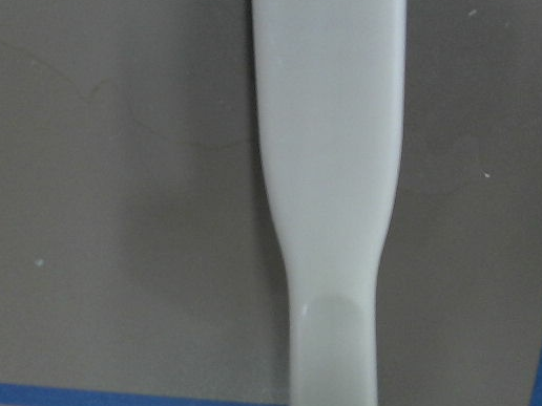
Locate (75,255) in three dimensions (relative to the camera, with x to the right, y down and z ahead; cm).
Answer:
(-7.8, 2.1, 19.6)

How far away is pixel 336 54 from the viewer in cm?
14.0

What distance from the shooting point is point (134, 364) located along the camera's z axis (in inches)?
8.11

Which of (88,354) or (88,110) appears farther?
(88,354)

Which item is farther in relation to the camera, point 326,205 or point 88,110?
point 88,110

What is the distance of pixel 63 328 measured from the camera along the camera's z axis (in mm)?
203

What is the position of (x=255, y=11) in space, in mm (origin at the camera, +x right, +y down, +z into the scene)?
(-5, -60, 150)

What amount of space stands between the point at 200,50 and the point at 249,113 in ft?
0.094

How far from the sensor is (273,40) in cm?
14.6

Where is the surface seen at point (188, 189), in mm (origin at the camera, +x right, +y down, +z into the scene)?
(-32, -5, 189)

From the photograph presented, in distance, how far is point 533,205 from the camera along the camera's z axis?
0.186 m

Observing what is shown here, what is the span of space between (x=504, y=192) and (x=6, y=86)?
192mm

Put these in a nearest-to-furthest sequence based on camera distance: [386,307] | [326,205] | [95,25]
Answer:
[326,205] < [95,25] < [386,307]

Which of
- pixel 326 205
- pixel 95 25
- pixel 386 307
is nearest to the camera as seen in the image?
pixel 326 205

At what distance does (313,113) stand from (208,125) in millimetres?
54

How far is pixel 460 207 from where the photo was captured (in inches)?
7.36

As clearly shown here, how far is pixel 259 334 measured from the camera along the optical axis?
20.1 centimetres

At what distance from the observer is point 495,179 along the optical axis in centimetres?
18.4

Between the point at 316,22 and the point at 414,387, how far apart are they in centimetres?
15.3

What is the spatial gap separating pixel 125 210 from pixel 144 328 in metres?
0.050

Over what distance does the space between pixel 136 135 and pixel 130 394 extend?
0.110 metres

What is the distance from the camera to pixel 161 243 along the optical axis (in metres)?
0.194

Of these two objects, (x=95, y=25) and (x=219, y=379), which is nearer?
(x=95, y=25)
